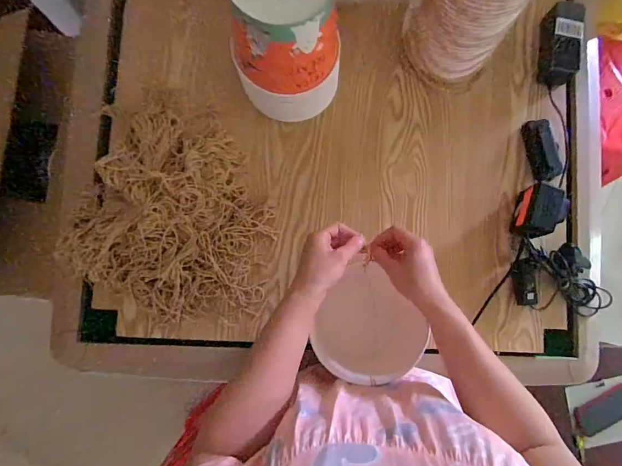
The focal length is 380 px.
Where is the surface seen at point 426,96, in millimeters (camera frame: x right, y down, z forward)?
(211, -248, 684)

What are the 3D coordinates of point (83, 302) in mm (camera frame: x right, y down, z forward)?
(-359, 112, 628)

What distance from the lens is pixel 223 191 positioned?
2.058ft

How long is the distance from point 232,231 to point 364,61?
0.38 m

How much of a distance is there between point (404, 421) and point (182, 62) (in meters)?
0.67

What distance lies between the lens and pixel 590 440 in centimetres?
87.2

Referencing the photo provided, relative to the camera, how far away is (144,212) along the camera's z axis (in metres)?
0.59

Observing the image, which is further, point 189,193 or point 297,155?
point 297,155

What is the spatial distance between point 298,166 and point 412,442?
0.48 meters

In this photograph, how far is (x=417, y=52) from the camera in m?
0.66

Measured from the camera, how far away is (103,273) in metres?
0.60

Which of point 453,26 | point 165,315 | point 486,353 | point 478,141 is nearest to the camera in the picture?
point 486,353

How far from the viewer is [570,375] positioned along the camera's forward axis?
23.86 inches

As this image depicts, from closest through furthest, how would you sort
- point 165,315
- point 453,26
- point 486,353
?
1. point 486,353
2. point 453,26
3. point 165,315

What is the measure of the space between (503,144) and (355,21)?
1.103 feet

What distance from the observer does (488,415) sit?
39.5 cm

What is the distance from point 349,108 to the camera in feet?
2.25

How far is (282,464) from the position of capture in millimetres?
305

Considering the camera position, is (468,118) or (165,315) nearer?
(165,315)

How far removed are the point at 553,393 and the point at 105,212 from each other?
1.10m

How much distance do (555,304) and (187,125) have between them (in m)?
0.70

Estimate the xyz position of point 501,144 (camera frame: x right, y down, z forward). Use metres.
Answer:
(0.349, -0.162, 0.669)

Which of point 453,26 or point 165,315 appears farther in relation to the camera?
point 165,315
